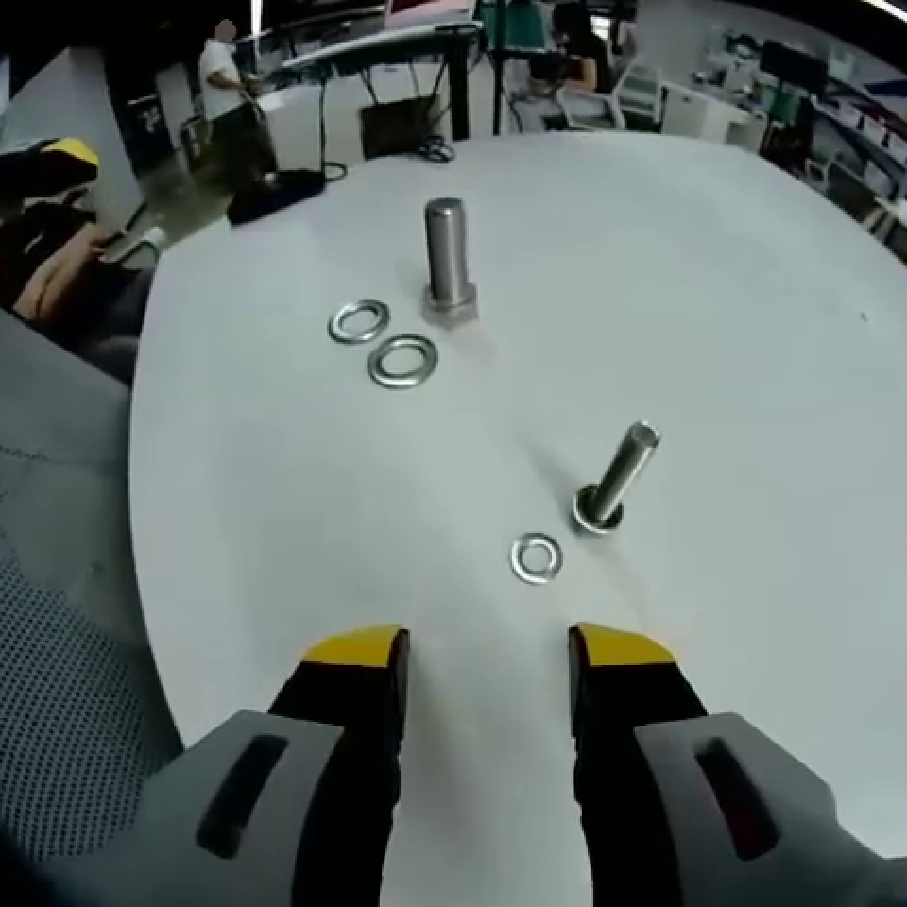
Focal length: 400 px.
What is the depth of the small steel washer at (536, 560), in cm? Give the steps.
Physical span: about 1.9 cm
Edges: (536, 533), (536, 584)
Span in the image = 584 - 533 = 51 px
Distance from the camera = focal length * physical span / span in the image = 400 * 1.9 / 51 = 14.9 cm
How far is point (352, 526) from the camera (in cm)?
15.3
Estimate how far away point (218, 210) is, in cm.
225.5
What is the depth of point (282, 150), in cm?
137.0
